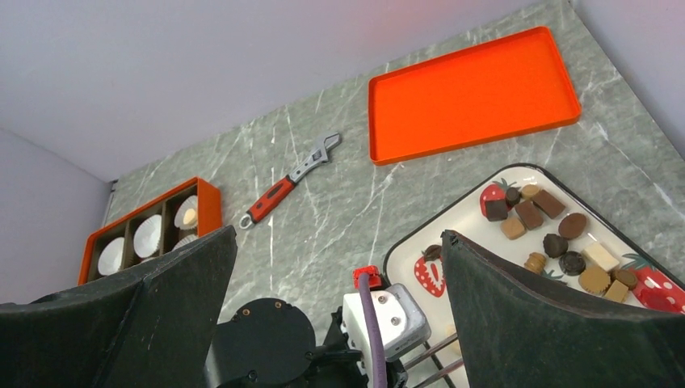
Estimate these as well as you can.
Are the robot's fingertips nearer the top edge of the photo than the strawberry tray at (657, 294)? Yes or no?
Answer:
Yes
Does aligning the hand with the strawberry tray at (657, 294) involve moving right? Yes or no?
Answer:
Yes
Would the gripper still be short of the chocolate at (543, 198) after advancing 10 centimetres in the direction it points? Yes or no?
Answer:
Yes
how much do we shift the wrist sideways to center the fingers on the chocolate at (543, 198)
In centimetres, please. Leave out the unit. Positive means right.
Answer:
25.8
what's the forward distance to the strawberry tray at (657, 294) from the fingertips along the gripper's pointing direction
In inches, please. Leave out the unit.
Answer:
2.9
